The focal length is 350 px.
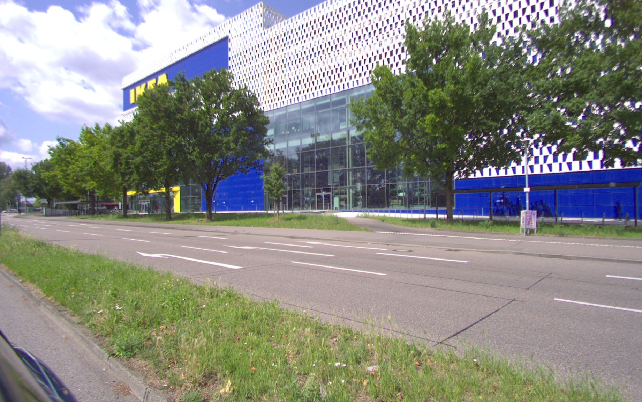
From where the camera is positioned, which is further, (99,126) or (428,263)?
(99,126)

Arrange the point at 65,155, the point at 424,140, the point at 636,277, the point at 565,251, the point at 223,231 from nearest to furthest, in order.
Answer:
the point at 636,277 < the point at 565,251 < the point at 424,140 < the point at 223,231 < the point at 65,155

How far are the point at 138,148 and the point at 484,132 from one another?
1311 inches

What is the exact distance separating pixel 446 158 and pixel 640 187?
1654 cm

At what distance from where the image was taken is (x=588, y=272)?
8263mm

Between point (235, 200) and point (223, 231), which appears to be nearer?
point (223, 231)

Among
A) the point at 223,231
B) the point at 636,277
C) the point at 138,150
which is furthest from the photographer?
the point at 138,150

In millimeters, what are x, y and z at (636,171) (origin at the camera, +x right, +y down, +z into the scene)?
(25099, -2273, 27734)

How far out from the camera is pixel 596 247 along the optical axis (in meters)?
12.7

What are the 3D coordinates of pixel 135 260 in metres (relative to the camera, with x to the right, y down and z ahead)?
(-5.06, 1.57, 9.47)

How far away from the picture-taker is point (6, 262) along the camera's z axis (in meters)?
8.22

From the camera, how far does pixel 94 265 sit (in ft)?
22.9

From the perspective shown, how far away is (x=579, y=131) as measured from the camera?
17670 millimetres

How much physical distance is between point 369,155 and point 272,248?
15.1 metres

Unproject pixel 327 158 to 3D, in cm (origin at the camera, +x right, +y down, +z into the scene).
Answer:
(111, -732, 6127)

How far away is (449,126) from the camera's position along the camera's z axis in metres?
20.0

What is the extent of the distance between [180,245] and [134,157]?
2985 centimetres

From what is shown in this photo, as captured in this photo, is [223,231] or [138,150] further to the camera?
[138,150]

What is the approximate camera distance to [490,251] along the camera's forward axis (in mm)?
12628

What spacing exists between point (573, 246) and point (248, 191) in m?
48.1

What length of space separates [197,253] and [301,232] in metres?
10.8

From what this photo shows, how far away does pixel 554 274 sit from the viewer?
7.73m

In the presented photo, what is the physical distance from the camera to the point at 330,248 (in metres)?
13.7
